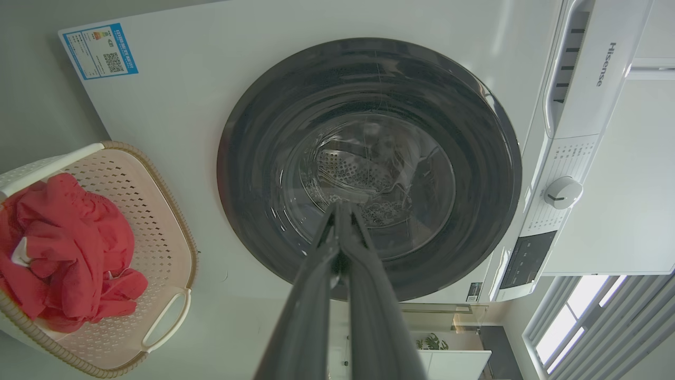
Q1. Estimate, in the real 3D scene, the distance from pixel [301, 97] to pixel [574, 45].
A1. 14.5 inches

Q2. From where this photo was taken, how far away is pixel [384, 120]?
A2. 15.3 inches

Q3. Estimate the real-world distance between pixel [221, 31] and pixel [344, 83].
A3. 7.2 inches

